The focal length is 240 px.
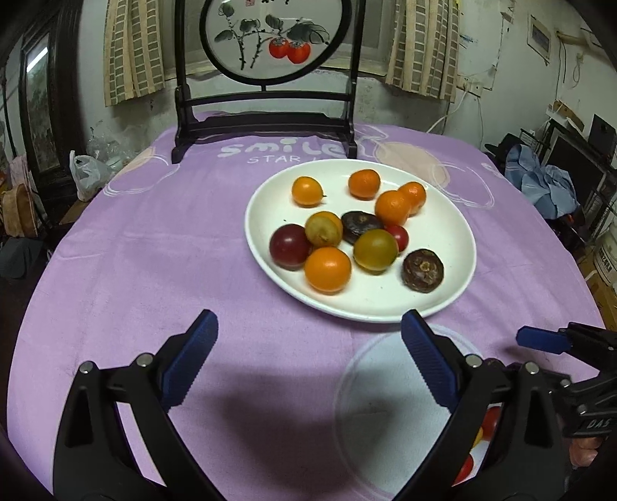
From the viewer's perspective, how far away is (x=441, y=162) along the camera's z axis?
425 mm

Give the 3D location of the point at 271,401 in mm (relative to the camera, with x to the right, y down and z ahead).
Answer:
(-27, 112, 141)

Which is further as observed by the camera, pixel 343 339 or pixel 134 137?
pixel 134 137

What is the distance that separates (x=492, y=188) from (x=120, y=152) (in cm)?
156.1

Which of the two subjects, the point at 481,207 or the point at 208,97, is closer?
the point at 481,207

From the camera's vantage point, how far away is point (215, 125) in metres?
0.419

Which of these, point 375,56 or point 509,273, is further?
point 375,56

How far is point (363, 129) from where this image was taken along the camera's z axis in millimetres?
518

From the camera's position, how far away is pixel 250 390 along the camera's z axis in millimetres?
145

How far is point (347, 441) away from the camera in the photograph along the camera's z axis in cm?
12.1

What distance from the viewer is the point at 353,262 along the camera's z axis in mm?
231

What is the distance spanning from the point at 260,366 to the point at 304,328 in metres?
0.048

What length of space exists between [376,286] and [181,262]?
195 mm

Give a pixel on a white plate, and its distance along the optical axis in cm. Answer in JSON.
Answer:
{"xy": [455, 239], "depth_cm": 24.2}

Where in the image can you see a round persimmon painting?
(269, 39)

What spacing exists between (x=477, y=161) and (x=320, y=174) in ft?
1.483

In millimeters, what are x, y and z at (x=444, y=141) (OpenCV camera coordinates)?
(366, -278, 520)

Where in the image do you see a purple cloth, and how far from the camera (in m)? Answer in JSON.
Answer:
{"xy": [154, 251], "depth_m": 0.223}

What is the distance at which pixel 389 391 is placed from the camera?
149 millimetres

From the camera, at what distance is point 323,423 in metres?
0.131
